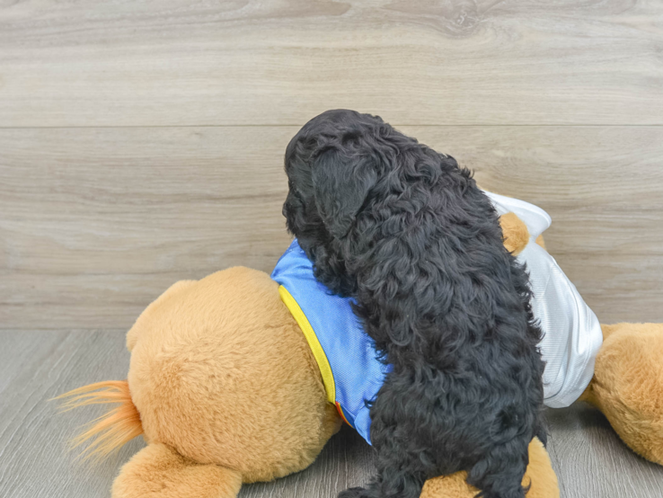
> What's the as-the-crow-flies distance from the white garment located at (555,312) to the teddy bear located at (282,416)?
A) 45.9 centimetres B) 95.2 centimetres C) 22.1 centimetres
C)
> The blue shirt closer than 40 centimetres to the lens?
A) Yes B) No
B)
> which of the point at (412,67) and the teddy bear located at (282,416) does the camera see from farther away
A) the teddy bear located at (282,416) B) the point at (412,67)
B)
> How far is the white garment from me, looking through this camera?
A) 120.9 centimetres B) 19.3 centimetres C) 65.6 centimetres D) 35.5 centimetres
C)
> Does the point at (218,296) lie beyond 30 centimetres of the camera?
A) Yes B) No
A)
> Does the point at (533,181) fall at a range of less than 50 centimetres from the camera?
A) Yes B) No
B)
> From where this photo was taken, how far away is the point at (57,184)?
A) 75.4 centimetres B) 107.1 centimetres
A)
